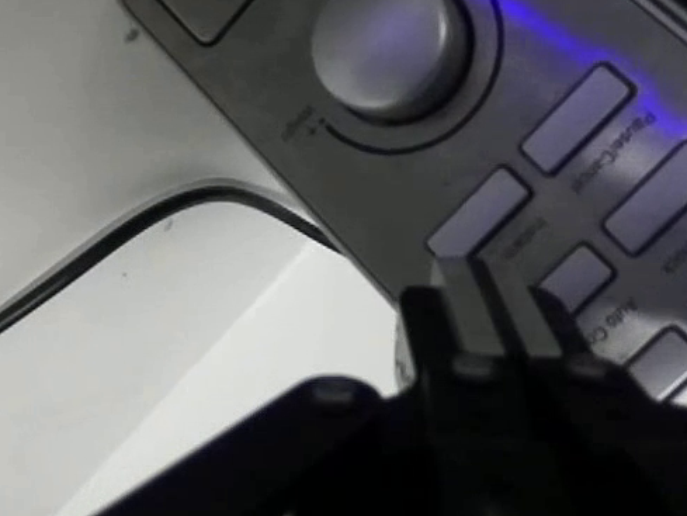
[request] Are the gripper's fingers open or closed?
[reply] Closed, or nearly so
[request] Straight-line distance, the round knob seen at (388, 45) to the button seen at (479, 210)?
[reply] About 0.038 m.
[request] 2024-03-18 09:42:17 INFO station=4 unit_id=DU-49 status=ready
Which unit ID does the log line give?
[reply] DU-49
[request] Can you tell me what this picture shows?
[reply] A dark gripper is held close to a grey control panel with a round knob and several rectangular buttons, beside a white surface with a black curved line on it.
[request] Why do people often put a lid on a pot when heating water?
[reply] The lid keeps heat in, so the water boils sooner.
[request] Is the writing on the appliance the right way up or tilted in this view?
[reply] Tilted
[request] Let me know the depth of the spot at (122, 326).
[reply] About 0.440 m.
